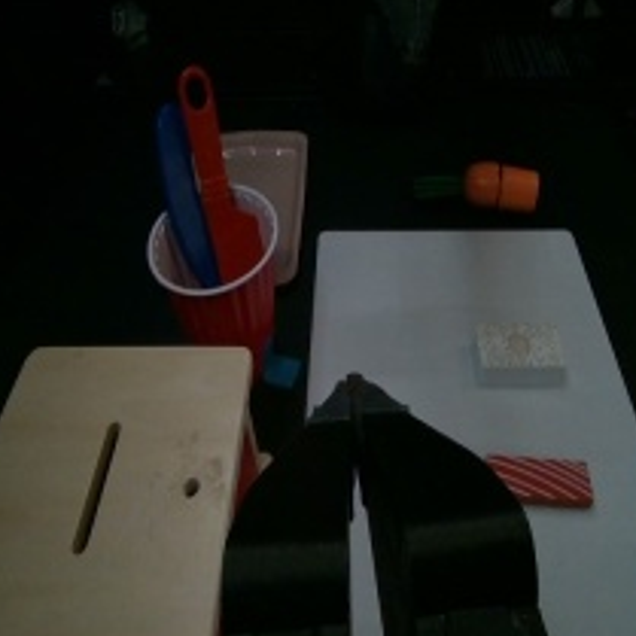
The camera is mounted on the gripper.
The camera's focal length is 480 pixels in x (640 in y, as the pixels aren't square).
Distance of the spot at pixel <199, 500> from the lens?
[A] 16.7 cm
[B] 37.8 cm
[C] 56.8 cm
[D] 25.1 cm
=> [D] 25.1 cm
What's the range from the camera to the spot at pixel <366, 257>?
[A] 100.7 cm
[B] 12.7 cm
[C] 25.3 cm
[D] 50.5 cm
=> [D] 50.5 cm
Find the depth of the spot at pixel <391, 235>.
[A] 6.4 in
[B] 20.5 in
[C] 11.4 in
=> [B] 20.5 in
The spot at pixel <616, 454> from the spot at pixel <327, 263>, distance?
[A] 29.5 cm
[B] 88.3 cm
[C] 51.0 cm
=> [A] 29.5 cm
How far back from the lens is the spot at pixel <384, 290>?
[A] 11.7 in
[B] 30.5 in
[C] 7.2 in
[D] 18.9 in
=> [D] 18.9 in
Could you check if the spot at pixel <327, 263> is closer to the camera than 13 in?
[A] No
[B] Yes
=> [A] No
